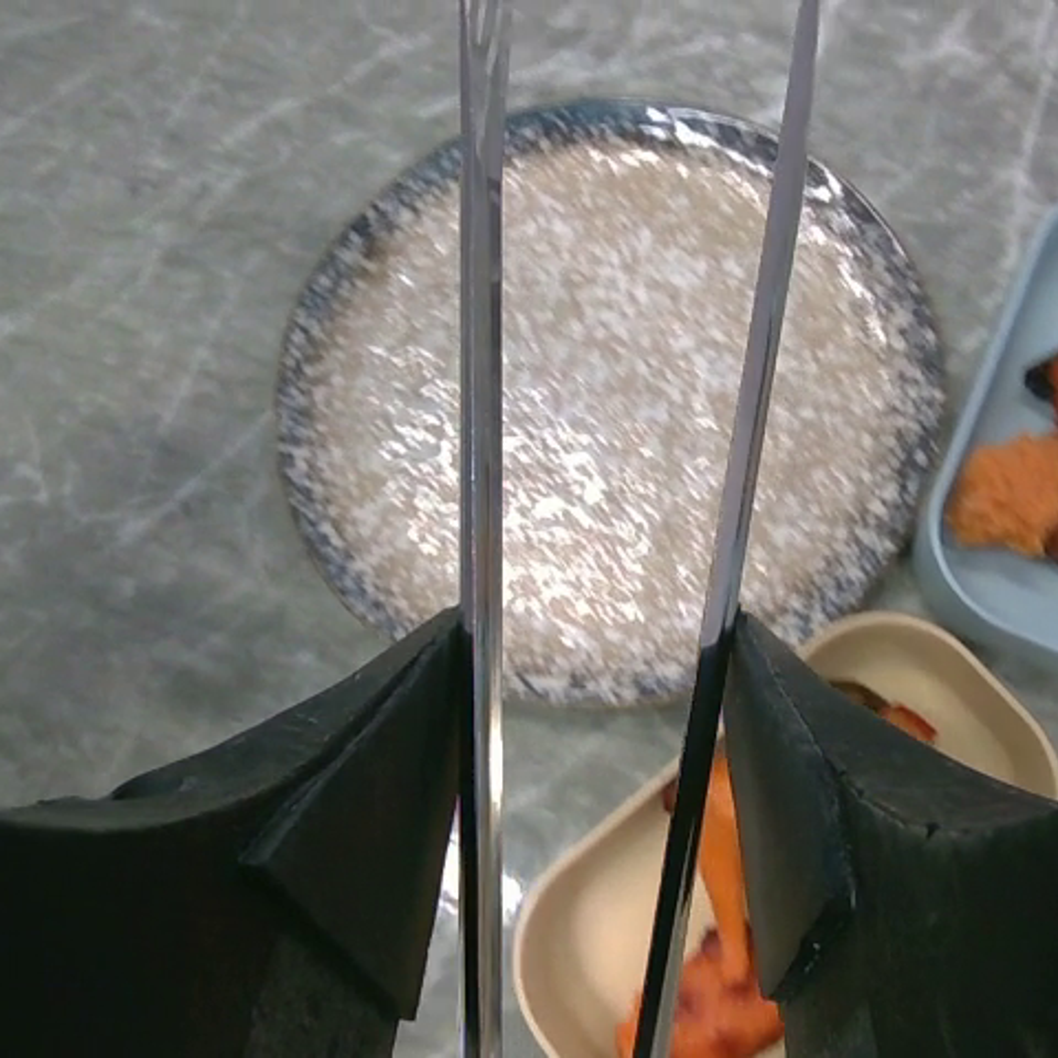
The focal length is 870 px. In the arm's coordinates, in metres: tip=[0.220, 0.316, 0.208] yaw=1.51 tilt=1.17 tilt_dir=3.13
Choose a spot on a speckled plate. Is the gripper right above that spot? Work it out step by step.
Speckled plate: at (635, 199)
Spot straight below the gripper: (669, 716)
Gap right in the image ≈ -0.012 m
Gap up in the image ≈ 0.228 m
Image right, in the arm's axes = (cos(yaw), sin(yaw)) = (cos(1.51), sin(1.51)) = (0.061, 0.998)
Image up, in the arm's axes = (-sin(yaw), cos(yaw)) = (-0.998, 0.061)
Move = gap right × image right + gap up × image up = -0.012 × (0.061, 0.998) + 0.228 × (-0.998, 0.061) = (-0.228, 0.002) m
New position = tip + move = (0.220, 0.316) + (-0.228, 0.002) = (-0.008, 0.318) m
Distance to move = √((-0.228)² + 0.002²) = 0.228 m
Lined up (within 0.02 m)? 0.228 ≥ 0.02, so no
